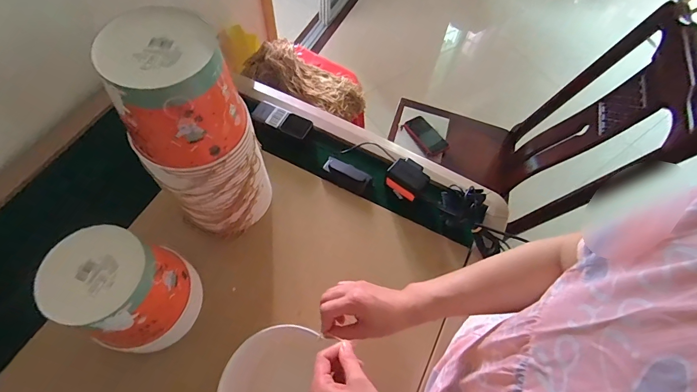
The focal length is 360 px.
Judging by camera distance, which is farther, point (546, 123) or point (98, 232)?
point (546, 123)

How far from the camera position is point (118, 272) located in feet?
1.531

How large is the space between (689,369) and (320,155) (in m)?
0.641

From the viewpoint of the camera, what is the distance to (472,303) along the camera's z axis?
449 mm

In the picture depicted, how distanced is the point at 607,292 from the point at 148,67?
49.7 cm

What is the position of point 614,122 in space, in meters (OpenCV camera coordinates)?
(0.598, -0.165, 0.812)

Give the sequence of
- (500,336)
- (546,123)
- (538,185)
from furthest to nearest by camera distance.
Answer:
(538,185), (546,123), (500,336)

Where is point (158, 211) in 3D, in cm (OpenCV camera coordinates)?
(-38.1, 3.2, 72.5)

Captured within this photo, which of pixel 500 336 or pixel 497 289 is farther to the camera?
pixel 497 289

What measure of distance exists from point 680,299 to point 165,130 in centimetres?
49.9

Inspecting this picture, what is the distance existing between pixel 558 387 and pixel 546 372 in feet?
0.055

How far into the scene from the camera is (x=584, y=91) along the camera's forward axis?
39.61 inches

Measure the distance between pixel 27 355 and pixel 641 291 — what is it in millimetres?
817

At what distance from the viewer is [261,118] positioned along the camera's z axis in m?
0.772

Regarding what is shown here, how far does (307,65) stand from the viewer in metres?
1.084

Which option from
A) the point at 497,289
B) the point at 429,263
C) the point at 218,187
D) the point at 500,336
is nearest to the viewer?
the point at 500,336

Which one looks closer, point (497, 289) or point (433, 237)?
point (497, 289)

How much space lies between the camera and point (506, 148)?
126.4cm

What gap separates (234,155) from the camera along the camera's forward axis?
512mm

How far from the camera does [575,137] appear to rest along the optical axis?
2.999 feet

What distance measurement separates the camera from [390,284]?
69.0cm

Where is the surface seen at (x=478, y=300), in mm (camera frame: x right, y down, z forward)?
(160, 129, 446)

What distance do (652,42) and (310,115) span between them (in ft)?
2.536
